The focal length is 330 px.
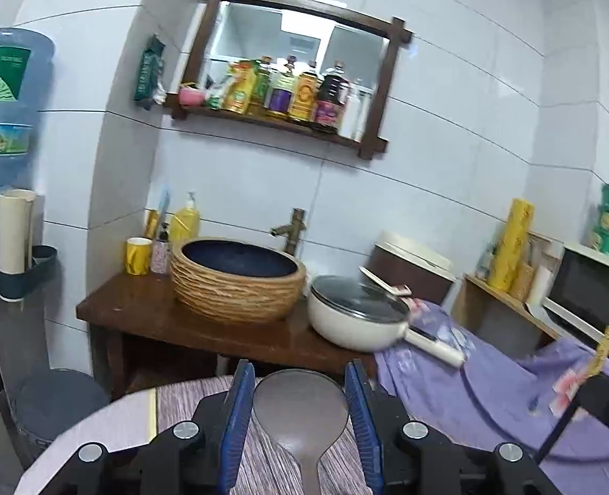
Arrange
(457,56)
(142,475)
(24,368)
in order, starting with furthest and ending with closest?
1. (457,56)
2. (24,368)
3. (142,475)

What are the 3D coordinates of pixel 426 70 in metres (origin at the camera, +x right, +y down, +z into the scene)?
(0.461, -0.684, 1.058)

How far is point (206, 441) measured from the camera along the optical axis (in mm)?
73

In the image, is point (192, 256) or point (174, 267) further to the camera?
point (192, 256)

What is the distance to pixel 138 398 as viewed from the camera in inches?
17.35

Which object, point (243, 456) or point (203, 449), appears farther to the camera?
point (243, 456)

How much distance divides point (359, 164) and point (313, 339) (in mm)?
633

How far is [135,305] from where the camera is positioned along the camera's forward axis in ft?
2.509

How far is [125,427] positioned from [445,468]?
0.480 meters

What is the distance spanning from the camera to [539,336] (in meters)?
0.899

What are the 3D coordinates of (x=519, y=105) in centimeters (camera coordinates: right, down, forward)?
(93.2, -65.0, 111.2)

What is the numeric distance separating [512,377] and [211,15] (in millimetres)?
1497

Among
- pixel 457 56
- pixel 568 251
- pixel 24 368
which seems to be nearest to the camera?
pixel 24 368

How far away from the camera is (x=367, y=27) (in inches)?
38.48

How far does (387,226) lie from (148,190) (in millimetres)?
874

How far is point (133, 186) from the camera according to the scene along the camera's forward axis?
3.028 ft

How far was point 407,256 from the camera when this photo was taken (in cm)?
96.8

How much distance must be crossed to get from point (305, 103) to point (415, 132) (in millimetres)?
425

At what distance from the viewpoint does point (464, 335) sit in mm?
824

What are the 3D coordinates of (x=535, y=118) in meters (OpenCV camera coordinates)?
(1.035, -0.618, 1.129)

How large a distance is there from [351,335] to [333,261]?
450mm

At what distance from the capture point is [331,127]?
0.972 metres

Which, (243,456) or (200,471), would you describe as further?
(243,456)
